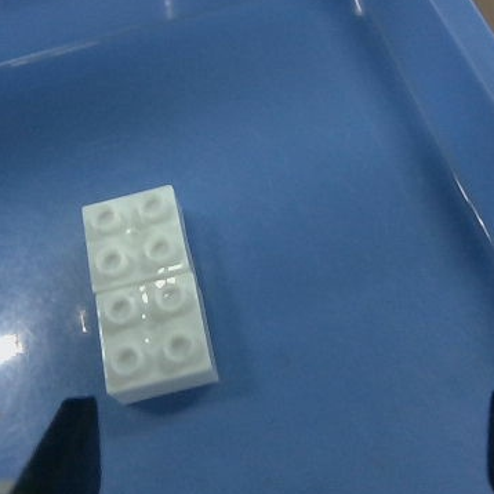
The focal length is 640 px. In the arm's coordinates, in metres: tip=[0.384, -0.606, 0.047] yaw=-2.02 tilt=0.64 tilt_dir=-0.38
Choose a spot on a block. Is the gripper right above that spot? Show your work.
Block: at (155, 344)
Where the gripper would land: (291, 443)
Offset right in the image ≈ -0.040 m
Offset up in the image ≈ 0.026 m
Image right, in the arm's axes = (cos(yaw), sin(yaw)) = (cos(-2.02), sin(-2.02)) = (-0.434, -0.901)
Image up, in the arm's axes = (-sin(yaw), cos(yaw)) = (0.901, -0.434)
Move = offset right × image right + offset up × image up = -0.040 × (-0.434, -0.901) + 0.026 × (0.901, -0.434) = (0.041, 0.025) m
New position = tip + move = (0.384, -0.606) + (0.041, 0.025) = (0.425, -0.581) m
Distance to move = √(0.041² + 0.025²) = 0.048 m
Lined up (within 0.02 m)? 0.048 ≥ 0.02, so no
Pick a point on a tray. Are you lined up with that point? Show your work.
Tray: at (407, 249)
Where the gripper would land: (291, 443)
Offset right in the image ≈ 0.044 m
Offset up in the image ≈ 0.061 m
Image right, in the arm's axes = (cos(yaw), sin(yaw)) = (cos(-2.02), sin(-2.02)) = (-0.434, -0.901)
Image up, in the arm's axes = (-sin(yaw), cos(yaw)) = (0.901, -0.434)
Move = offset right × image right + offset up × image up = 0.044 × (-0.434, -0.901) + 0.061 × (0.901, -0.434) = (0.036, -0.066) m
New position = tip + move = (0.384, -0.606) + (0.036, -0.066) = (0.420, -0.672) m
Distance to move = √(0.036² + (-0.066)²) = 0.075 m
Lined up (within 0.02 m)? 0.075 ≥ 0.02, so no
